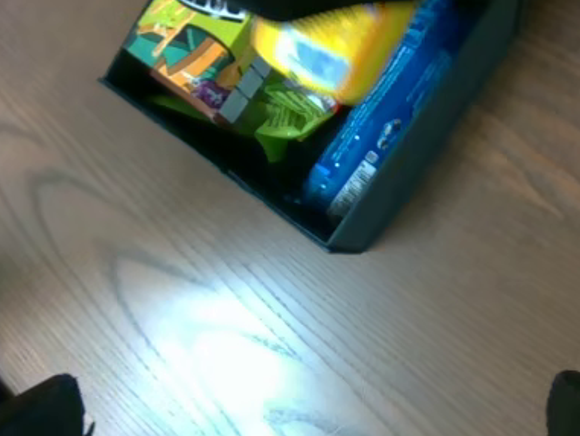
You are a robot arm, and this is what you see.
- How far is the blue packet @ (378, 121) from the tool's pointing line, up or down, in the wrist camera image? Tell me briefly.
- Approximately 0.007 m up.
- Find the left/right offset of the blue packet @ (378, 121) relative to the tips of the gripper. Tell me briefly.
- 0.041 m right.
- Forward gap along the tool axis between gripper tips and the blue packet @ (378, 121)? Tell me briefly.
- About 0.228 m.
